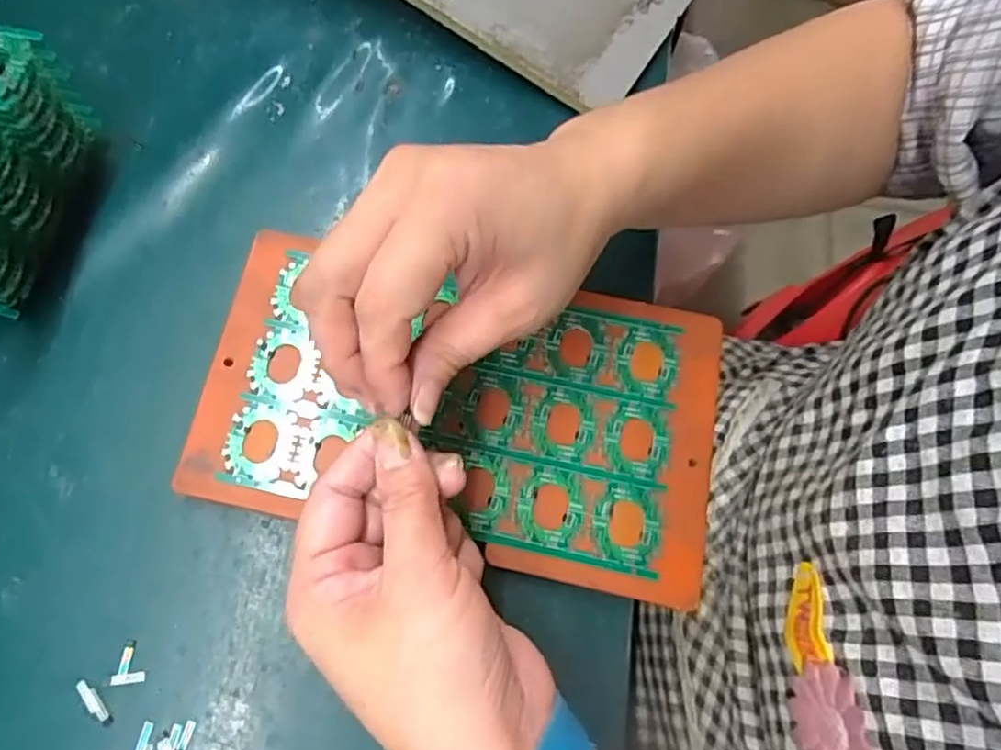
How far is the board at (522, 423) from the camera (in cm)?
30.3
